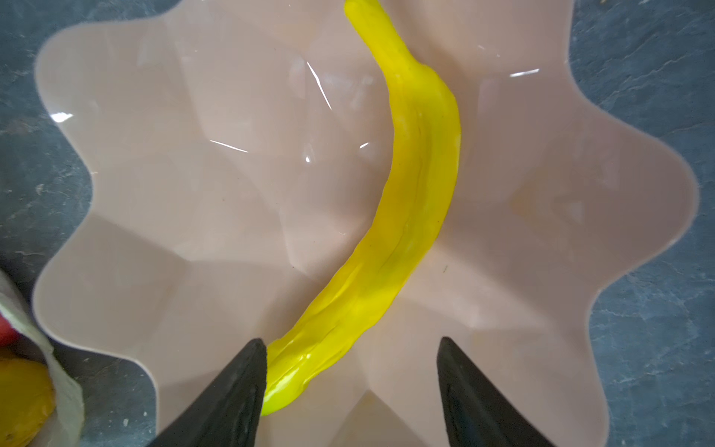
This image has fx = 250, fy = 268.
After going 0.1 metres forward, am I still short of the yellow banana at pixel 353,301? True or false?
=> False
